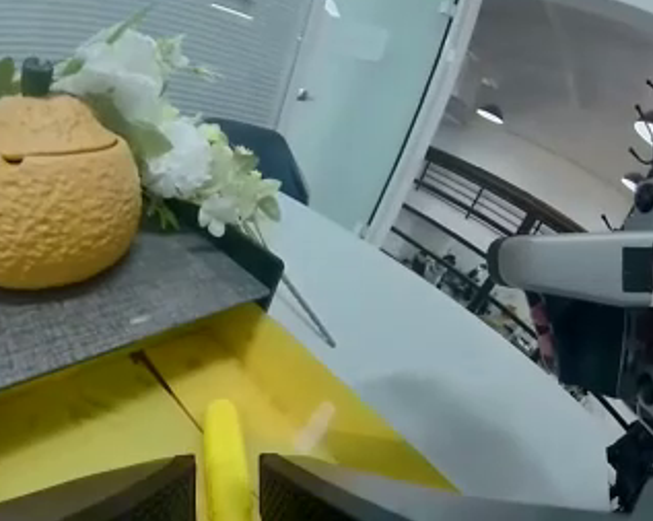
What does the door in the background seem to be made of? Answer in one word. Glass
What's the extra depth of point (186, 351) beyond the yellow container at pixel (3, 419), in m? Number only. 0.089
How far away from the viewer does point (443, 176) sit, in m? Number only. 2.372
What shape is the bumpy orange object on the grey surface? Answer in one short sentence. It is round, like an orange.
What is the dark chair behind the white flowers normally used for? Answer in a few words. Sitting on
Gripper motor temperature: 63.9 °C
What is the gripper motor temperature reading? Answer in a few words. 63.9 °C
